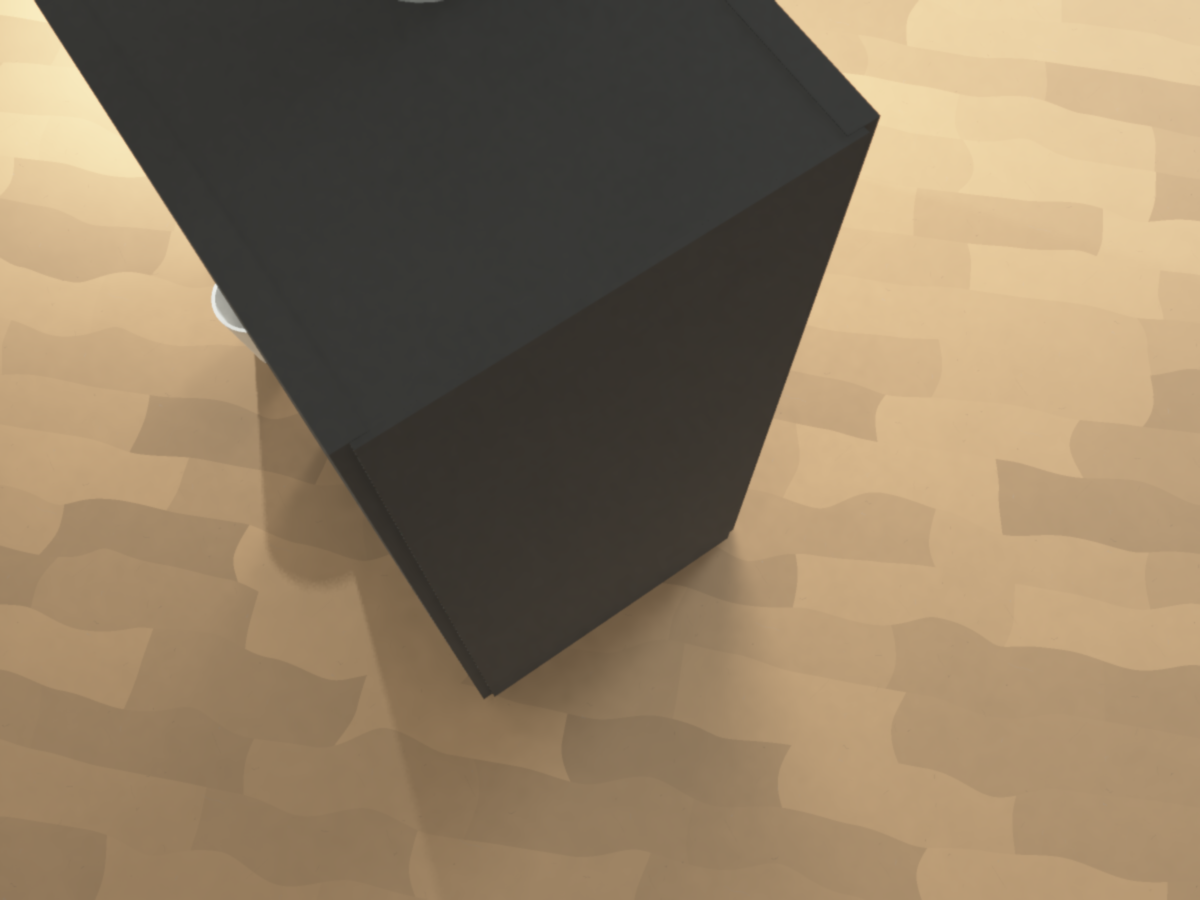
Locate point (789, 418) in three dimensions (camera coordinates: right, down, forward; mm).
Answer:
(176, -29, 1104)

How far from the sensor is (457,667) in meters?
1.026

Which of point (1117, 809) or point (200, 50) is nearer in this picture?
point (200, 50)

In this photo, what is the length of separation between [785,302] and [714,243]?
13.0 centimetres

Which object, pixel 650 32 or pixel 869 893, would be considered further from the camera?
pixel 869 893

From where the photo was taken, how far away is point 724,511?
958 mm

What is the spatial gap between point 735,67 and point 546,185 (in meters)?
0.098

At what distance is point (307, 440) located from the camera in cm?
109.9

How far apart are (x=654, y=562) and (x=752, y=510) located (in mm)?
154

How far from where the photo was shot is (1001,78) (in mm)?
1235

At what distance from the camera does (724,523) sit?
99.9 centimetres

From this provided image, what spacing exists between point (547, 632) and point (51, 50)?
0.840 m

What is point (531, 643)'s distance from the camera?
927 millimetres

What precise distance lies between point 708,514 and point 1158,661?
16.84 inches

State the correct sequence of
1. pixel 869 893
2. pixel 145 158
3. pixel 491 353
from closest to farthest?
pixel 491 353 < pixel 145 158 < pixel 869 893

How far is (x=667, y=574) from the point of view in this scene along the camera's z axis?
103.3 cm

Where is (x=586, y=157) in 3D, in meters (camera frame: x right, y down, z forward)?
(-0.006, -0.120, 0.491)

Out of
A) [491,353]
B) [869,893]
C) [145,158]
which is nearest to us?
[491,353]

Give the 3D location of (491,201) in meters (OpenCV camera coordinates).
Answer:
(-0.044, -0.101, 0.484)

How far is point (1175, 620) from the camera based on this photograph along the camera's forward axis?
103.7cm

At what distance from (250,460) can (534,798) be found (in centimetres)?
40.0

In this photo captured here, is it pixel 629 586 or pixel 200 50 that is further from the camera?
pixel 629 586

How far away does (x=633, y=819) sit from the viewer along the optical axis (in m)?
0.982
